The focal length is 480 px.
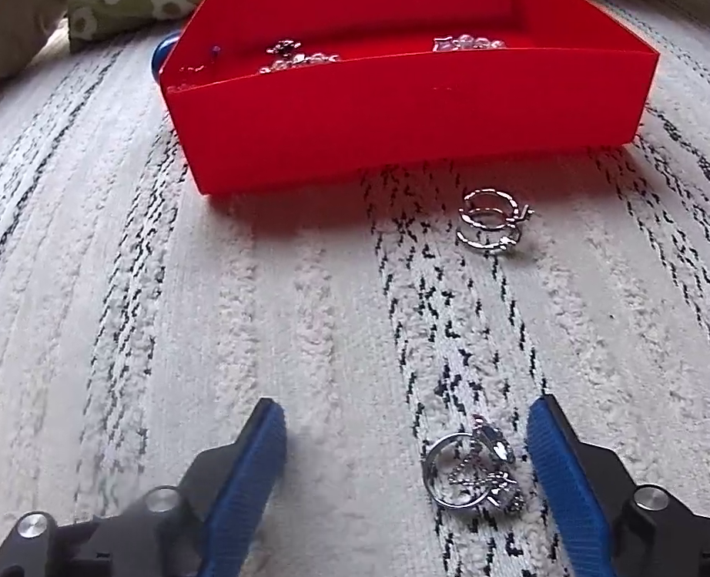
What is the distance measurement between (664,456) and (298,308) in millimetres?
123

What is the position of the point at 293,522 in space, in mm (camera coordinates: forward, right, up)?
(112, -17, -61)

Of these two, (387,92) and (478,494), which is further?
(387,92)

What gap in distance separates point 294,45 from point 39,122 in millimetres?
211

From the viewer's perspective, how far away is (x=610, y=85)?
0.533 feet

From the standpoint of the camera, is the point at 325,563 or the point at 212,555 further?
the point at 325,563

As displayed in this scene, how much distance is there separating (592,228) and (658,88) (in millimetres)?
159

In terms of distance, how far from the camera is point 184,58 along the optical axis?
0.176 m

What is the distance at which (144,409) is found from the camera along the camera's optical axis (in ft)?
0.451

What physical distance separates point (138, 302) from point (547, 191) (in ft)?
0.546

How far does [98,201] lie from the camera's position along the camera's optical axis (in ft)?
0.687

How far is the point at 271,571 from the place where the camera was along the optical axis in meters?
0.104

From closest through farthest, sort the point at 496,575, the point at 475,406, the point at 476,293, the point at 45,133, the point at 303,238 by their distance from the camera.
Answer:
the point at 496,575 < the point at 475,406 < the point at 476,293 < the point at 303,238 < the point at 45,133

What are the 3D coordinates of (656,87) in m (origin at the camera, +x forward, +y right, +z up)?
(0.236, 0.188, 0.129)

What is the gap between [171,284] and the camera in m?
0.169

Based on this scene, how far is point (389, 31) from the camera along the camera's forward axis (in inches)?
11.43

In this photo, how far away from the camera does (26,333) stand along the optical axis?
16.2cm

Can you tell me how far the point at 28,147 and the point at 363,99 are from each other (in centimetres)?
26.3

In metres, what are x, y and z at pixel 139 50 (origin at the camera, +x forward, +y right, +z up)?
(0.347, -0.193, 0.206)

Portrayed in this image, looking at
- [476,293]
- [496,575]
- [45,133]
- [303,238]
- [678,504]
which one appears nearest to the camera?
[678,504]

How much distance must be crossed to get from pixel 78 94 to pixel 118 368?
28.1cm

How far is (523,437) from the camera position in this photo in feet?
0.392

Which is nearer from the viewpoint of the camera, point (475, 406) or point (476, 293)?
point (475, 406)
